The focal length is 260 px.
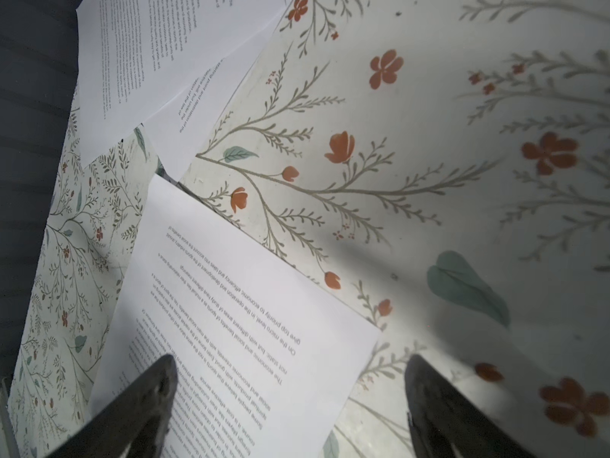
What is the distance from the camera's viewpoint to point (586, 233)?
0.091 metres

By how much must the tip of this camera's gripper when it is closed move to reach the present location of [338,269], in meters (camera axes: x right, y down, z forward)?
(0.022, -0.029, 0.038)

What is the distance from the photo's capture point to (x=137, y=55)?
0.793 feet

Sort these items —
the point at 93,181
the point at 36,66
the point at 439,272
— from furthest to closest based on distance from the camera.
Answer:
the point at 36,66 → the point at 93,181 → the point at 439,272

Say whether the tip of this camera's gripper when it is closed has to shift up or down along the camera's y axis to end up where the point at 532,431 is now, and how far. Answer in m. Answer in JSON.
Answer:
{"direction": "down", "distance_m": 0.018}

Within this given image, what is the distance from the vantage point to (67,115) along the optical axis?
0.359 metres

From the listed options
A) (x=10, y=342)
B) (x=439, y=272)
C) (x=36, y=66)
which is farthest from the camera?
(x=10, y=342)

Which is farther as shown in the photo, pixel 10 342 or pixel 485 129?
pixel 10 342

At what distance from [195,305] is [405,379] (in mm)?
147

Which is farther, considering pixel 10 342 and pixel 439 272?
pixel 10 342

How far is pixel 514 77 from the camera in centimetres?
10.2

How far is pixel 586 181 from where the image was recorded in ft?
0.301

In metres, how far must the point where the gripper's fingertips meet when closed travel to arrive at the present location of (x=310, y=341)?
0.046

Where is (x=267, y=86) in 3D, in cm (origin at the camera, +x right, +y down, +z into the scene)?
(-2.4, -8.5, 16.0)

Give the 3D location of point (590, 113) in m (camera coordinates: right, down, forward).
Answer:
(0.097, -0.037, 0.092)

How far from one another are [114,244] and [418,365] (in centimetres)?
28.1

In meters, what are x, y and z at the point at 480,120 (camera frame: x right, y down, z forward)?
(0.071, -0.041, 0.107)

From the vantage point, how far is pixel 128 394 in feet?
0.228

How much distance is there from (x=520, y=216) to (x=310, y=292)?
9.5 centimetres

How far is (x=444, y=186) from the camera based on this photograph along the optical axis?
11.2 centimetres

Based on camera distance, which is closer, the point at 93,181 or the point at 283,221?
the point at 283,221

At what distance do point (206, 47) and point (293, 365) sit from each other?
219 millimetres

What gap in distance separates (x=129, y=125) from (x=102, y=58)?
11.5 centimetres

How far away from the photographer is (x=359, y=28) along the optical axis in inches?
5.22

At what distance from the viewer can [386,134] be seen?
0.408 feet

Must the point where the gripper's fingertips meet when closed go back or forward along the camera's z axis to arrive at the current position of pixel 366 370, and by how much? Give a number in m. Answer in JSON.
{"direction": "forward", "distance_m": 0.030}

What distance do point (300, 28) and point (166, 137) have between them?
137 mm
